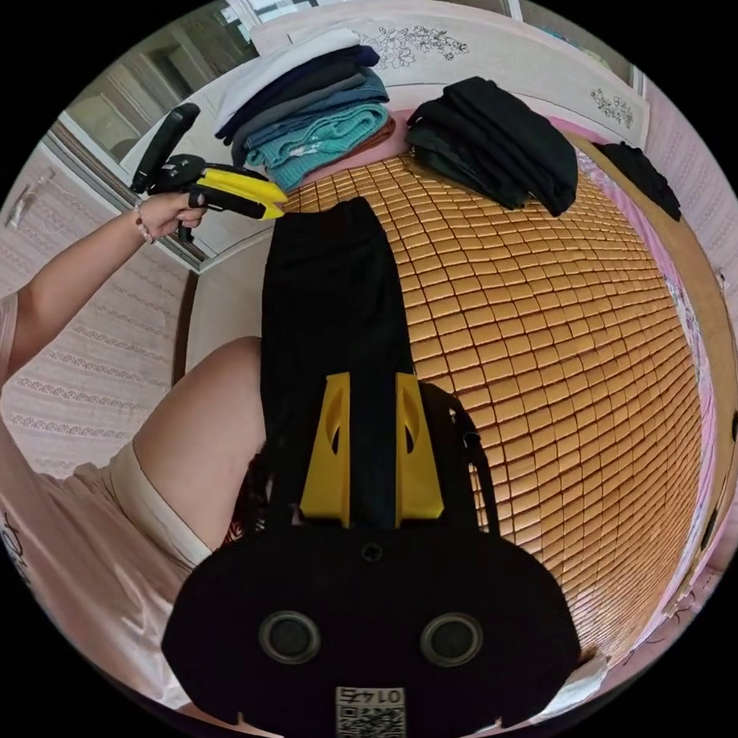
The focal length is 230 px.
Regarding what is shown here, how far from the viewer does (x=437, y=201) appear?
0.357 m

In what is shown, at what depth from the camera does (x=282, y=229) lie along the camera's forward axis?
0.411 metres

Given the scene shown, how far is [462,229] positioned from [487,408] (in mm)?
304

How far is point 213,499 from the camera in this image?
272mm

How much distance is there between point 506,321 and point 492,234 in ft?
0.566

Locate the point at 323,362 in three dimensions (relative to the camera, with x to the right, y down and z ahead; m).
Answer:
(-0.065, -0.010, 0.320)

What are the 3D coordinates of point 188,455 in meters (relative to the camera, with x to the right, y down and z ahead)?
(-0.272, 0.126, 0.263)

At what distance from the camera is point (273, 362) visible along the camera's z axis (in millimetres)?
341

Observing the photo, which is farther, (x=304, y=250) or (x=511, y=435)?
(x=304, y=250)

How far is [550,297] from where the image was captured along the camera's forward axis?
0.283 m

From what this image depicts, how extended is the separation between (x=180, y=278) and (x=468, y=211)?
1.678 meters

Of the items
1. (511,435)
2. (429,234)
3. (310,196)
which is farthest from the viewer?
(310,196)

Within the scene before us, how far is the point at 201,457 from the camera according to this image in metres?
0.271

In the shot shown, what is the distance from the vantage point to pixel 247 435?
322 mm

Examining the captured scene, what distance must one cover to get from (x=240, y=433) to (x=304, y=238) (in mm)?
366

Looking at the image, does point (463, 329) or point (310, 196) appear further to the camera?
point (310, 196)

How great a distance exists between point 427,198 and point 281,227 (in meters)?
0.304

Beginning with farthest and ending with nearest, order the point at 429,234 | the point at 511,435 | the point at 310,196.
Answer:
the point at 310,196, the point at 429,234, the point at 511,435

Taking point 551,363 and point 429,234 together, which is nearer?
point 551,363

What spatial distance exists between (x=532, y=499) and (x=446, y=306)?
306 millimetres

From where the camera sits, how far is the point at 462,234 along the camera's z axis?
332 millimetres

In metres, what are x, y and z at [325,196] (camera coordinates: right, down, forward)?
(-0.098, -0.384, 0.417)

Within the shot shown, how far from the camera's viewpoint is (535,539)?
0.214m
